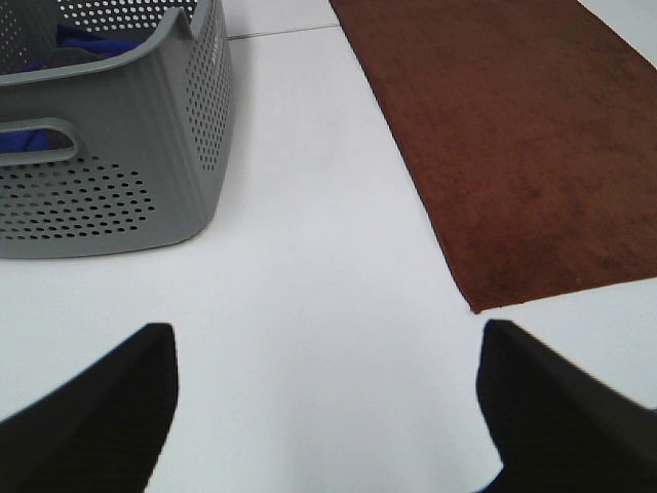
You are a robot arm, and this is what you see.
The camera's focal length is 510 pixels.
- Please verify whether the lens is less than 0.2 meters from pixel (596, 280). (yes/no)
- no
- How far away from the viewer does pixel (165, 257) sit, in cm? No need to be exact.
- about 45 centimeters
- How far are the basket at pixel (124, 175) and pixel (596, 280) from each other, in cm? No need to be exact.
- about 38 centimeters
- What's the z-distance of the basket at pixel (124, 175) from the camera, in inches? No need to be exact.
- about 15 inches
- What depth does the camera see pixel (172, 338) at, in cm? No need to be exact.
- about 12 centimeters
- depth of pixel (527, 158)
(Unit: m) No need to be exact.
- about 0.52 meters
